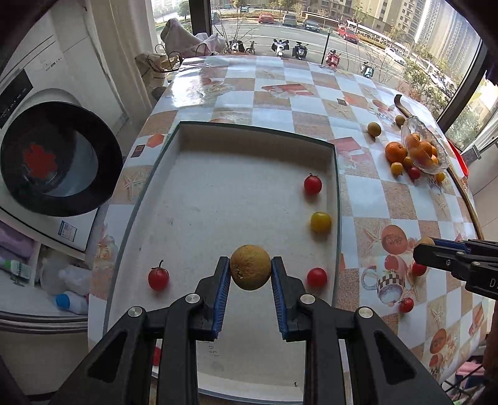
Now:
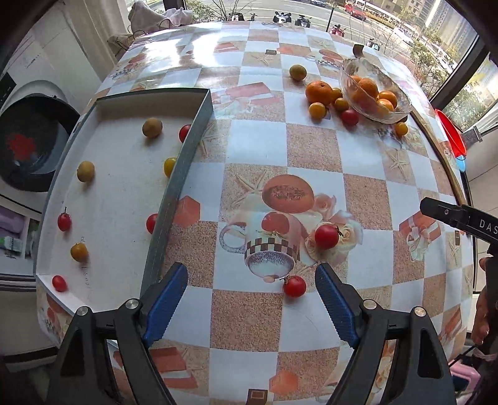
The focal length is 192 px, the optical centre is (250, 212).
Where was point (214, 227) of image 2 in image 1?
[357, 272]
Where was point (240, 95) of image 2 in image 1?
[341, 149]
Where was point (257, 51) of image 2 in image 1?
[330, 99]
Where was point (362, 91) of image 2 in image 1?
[424, 152]
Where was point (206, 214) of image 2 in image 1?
[349, 263]
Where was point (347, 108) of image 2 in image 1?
[411, 165]
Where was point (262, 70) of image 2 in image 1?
[345, 123]
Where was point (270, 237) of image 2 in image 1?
[390, 273]
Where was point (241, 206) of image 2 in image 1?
[371, 253]
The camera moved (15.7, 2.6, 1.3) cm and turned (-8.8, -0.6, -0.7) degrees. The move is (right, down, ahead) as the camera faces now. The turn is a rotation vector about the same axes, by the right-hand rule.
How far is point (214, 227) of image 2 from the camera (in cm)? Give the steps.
Same point in image 1: (357, 272)
Lens distortion: too large to triangulate
Depth by eye ≈ 18.1 cm
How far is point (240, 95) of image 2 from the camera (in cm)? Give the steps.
Same point in image 1: (341, 149)
Lens distortion: too large to triangulate
Depth by eye ≈ 22.8 cm
